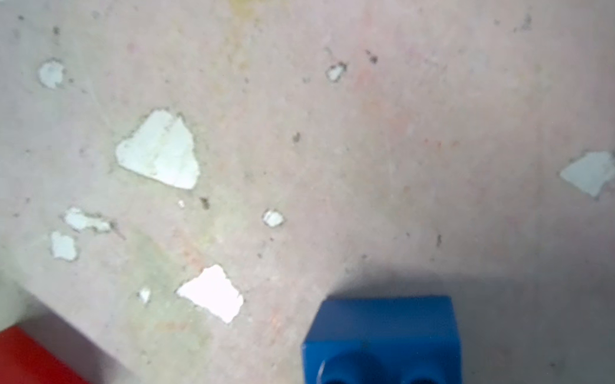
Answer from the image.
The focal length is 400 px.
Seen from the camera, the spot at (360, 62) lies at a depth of 0.089 m.
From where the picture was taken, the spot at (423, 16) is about 0.083 m away.
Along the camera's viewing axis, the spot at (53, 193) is 0.117 m out.
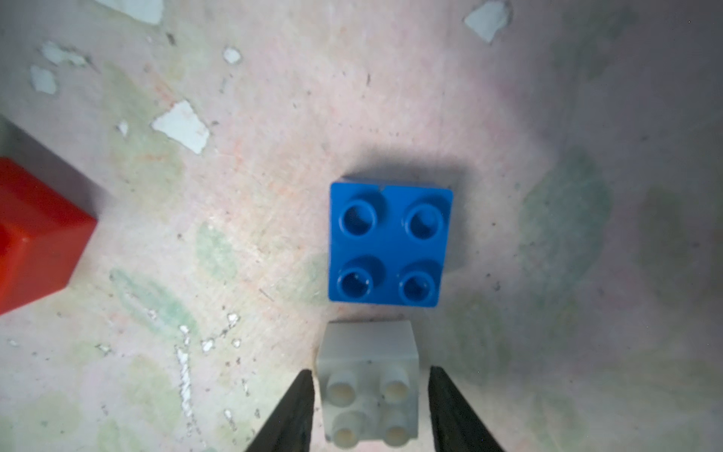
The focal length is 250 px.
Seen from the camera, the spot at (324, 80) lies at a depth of 0.077 m.
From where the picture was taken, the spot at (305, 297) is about 0.095 m away.
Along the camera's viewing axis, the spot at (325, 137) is 0.081 m out.
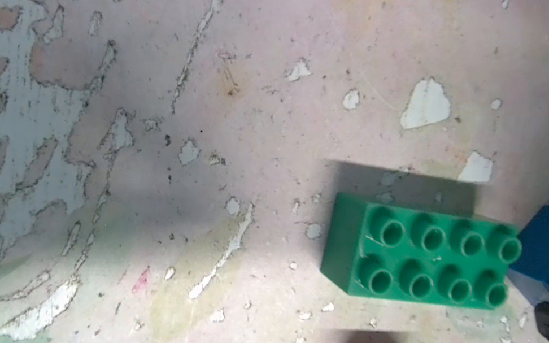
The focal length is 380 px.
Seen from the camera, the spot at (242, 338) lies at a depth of 0.150 m.
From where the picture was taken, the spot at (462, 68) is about 0.165 m away.
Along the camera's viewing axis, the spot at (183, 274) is 0.136 m out.
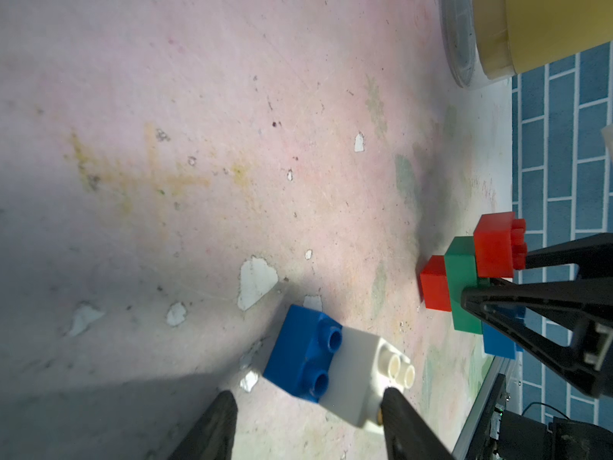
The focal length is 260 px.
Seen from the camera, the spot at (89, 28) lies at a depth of 0.067 m.
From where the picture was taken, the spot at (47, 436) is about 0.059 m away.
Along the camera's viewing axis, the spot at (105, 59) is 0.069 m out.
